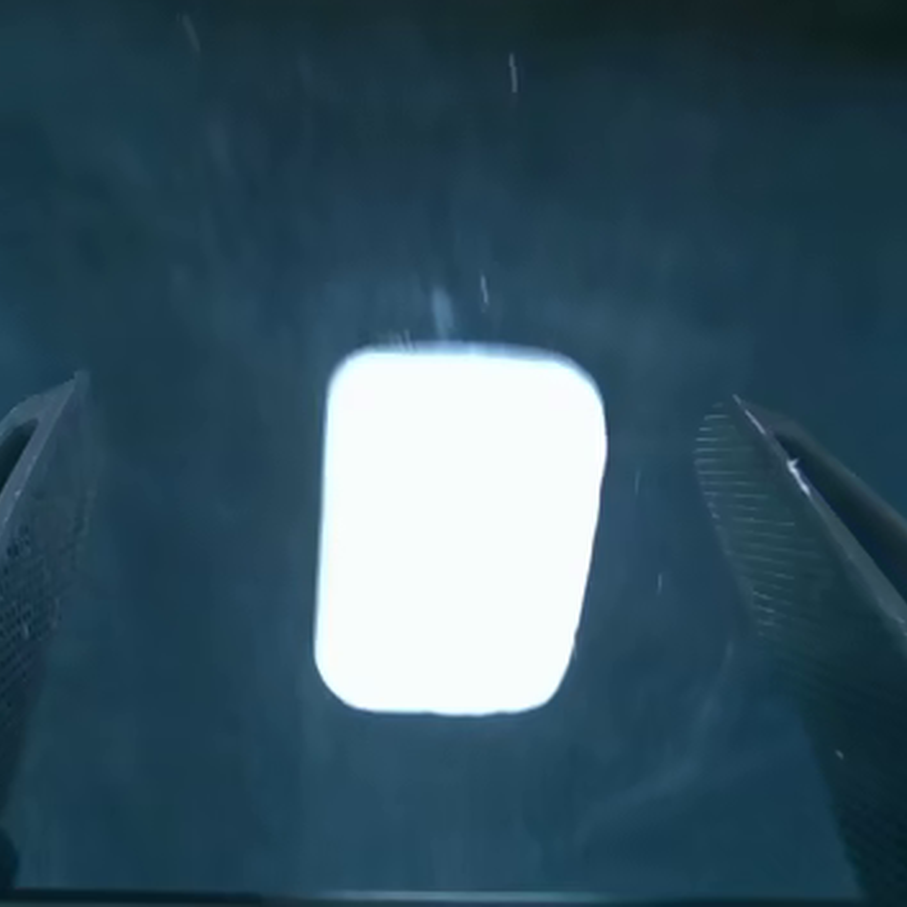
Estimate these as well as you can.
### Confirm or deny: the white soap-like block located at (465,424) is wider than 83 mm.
no

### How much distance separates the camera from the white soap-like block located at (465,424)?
187 mm

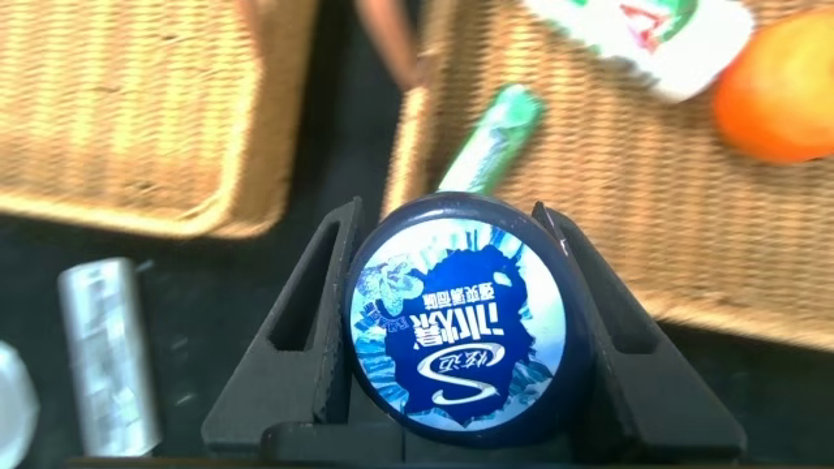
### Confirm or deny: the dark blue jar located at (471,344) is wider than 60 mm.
no

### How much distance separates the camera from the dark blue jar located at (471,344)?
77 mm

